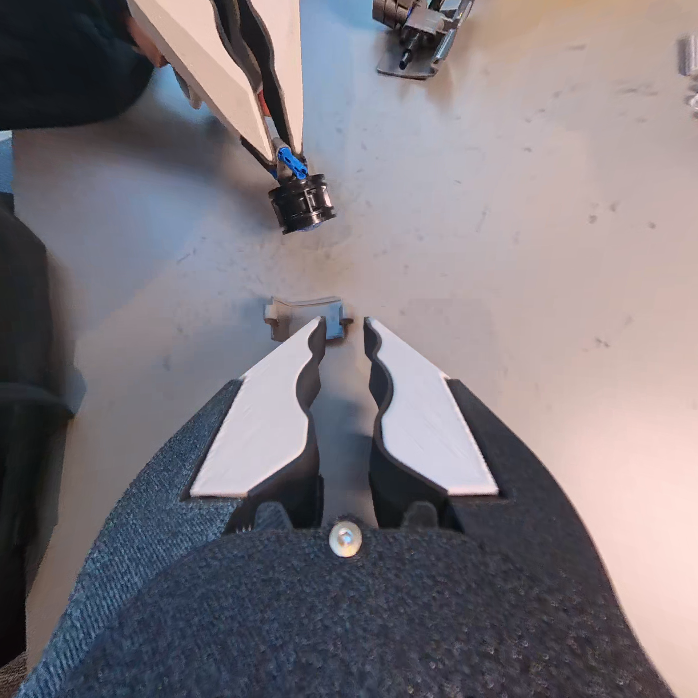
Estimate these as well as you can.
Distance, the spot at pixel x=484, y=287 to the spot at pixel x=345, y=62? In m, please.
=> 0.188 metres
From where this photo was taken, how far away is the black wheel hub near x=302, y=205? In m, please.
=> 0.140 metres
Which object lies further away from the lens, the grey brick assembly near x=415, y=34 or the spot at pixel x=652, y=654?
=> the grey brick assembly near x=415, y=34
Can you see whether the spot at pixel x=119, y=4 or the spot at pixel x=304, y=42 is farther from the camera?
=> the spot at pixel x=304, y=42
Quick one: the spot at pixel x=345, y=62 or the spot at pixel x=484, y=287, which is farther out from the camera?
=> the spot at pixel x=345, y=62
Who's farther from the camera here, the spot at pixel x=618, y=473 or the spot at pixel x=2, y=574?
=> the spot at pixel x=2, y=574
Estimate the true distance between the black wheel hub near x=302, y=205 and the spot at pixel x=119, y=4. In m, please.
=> 0.099 metres
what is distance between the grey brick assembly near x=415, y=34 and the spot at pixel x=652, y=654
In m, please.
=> 0.337 metres
